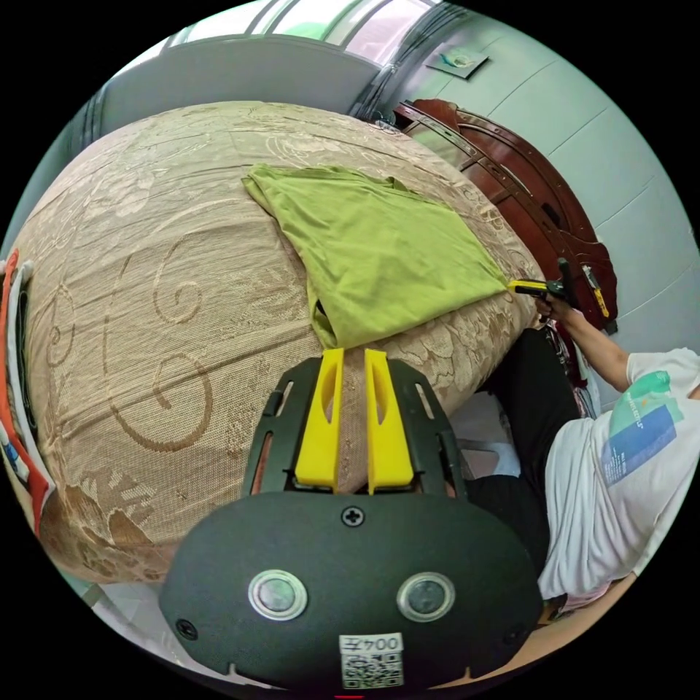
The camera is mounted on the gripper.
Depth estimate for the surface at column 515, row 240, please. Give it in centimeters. 95.4 cm.
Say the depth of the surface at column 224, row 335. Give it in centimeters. 20.1 cm.
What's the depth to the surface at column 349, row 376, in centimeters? 24.3 cm.
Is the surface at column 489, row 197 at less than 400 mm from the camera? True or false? False.
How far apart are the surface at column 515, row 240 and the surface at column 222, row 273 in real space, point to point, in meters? 1.564 m.
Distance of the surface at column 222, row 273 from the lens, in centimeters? 22.4 cm.
